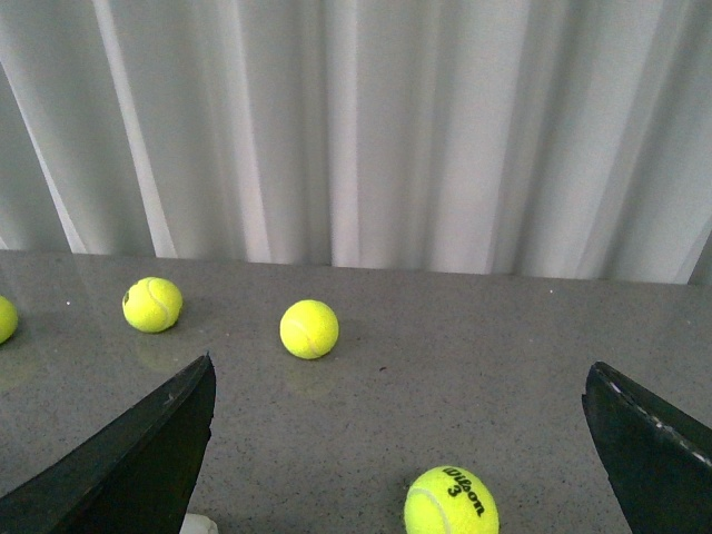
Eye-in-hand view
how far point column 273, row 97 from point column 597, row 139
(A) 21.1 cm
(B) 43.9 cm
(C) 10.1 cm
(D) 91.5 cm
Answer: (B)
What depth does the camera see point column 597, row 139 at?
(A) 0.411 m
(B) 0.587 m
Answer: (B)
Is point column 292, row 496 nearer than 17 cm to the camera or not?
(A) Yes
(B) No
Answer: (B)
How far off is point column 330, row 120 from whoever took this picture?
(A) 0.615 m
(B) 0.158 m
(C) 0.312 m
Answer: (A)
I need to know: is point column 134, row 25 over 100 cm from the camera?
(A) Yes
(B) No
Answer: (B)
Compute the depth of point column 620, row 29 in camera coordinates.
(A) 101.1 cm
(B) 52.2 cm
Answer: (B)
